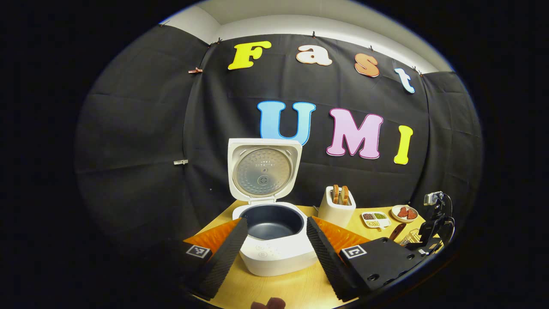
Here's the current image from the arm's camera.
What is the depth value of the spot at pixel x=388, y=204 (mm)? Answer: About 667 millimeters
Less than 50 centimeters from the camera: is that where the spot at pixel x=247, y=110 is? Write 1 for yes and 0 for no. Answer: 0
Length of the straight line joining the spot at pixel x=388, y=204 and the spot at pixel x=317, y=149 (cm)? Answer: About 70.9 centimeters
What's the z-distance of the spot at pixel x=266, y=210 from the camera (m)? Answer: About 0.459 meters
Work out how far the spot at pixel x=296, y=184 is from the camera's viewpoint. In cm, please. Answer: About 79.2 centimeters
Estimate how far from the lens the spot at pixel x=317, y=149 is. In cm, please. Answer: About 74.4 centimeters
